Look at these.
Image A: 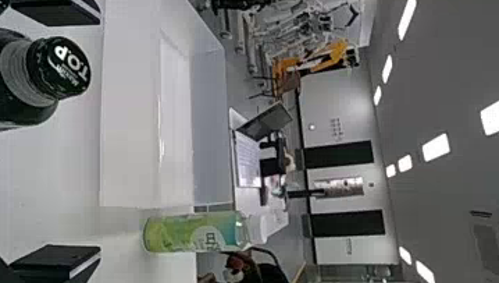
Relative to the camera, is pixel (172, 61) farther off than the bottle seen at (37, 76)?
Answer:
Yep
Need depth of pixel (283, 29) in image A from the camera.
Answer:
As far as I can tell, pixel (283, 29) in image A is 475.1 cm from the camera.
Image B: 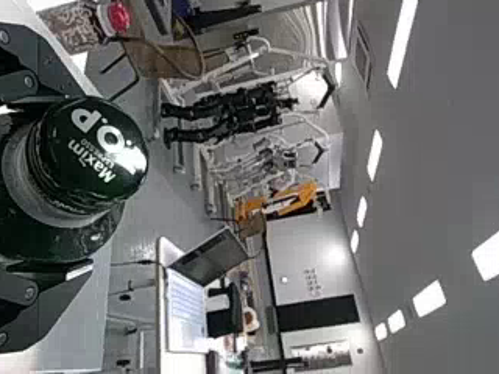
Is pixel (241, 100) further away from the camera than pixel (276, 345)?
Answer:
Nope
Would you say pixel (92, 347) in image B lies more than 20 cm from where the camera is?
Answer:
Yep
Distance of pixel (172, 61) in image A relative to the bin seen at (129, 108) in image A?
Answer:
Taking depth into account, the bin seen at (129, 108) in image A and pixel (172, 61) in image A are 24.4 cm apart.
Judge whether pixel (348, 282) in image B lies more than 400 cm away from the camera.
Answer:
Yep
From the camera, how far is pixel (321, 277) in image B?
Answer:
Pixel (321, 277) in image B sits 773.9 cm from the camera.
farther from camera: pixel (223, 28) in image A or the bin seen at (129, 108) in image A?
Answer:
Between the bin seen at (129, 108) in image A and pixel (223, 28) in image A, the one that lies farther from the camera is pixel (223, 28) in image A.
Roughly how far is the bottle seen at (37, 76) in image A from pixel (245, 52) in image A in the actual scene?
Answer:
As the crow flies, the bottle seen at (37, 76) in image A to pixel (245, 52) in image A is 438.7 cm.
